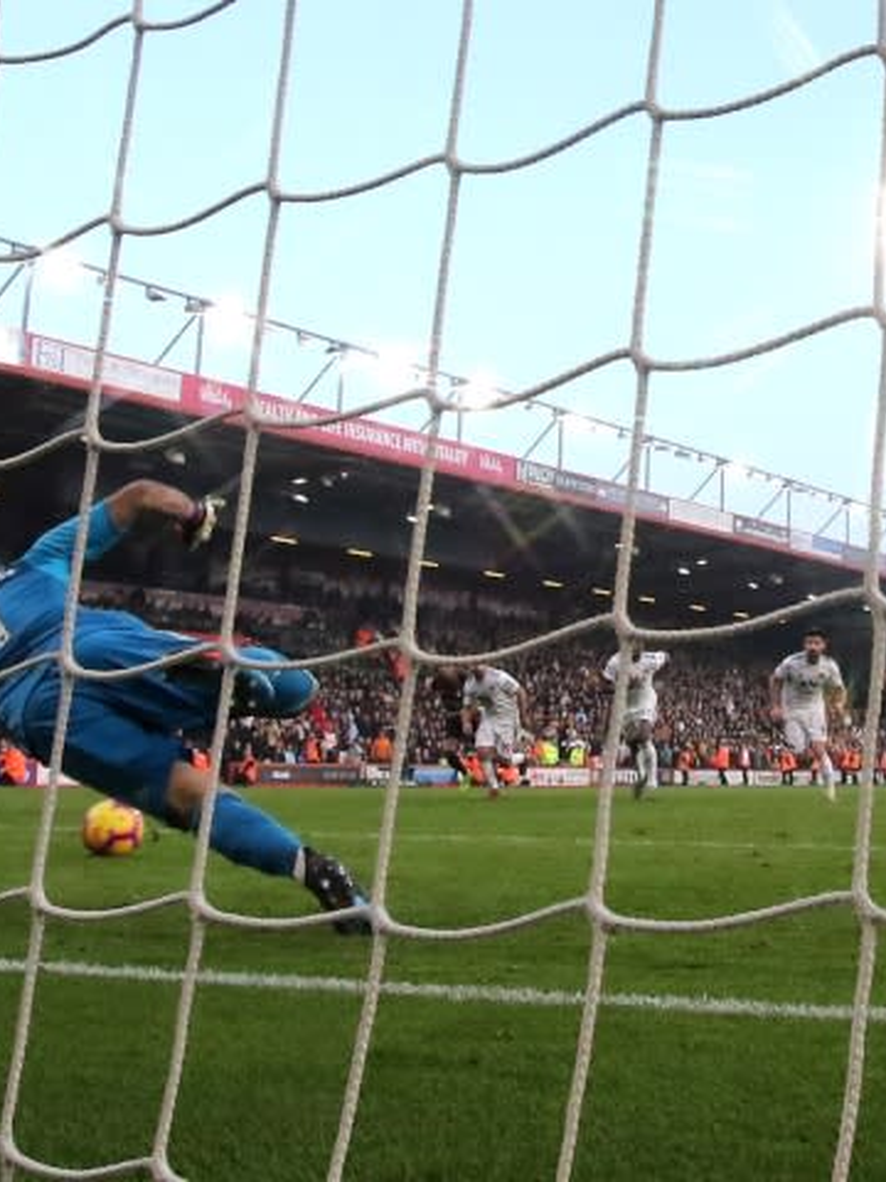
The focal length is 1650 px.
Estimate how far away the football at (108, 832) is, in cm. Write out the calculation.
Edge pixels: (80, 828), (145, 828)
Physical size ≈ 31.0 cm
Size in pixels = 145 − 80 = 65 px
Depth = focal length × physical size / size in pixels = 1650 × 31.0 / 65 = 786.9 cm
